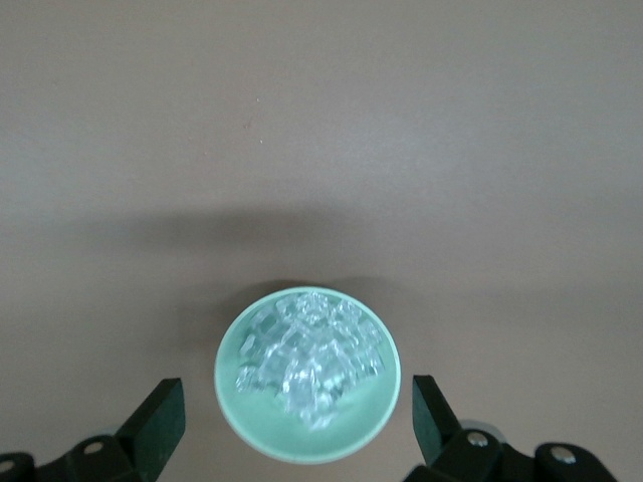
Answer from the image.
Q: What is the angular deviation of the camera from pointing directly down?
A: 7 deg
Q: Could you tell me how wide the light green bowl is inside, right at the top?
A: 12.6 cm
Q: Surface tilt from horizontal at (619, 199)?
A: 0 deg
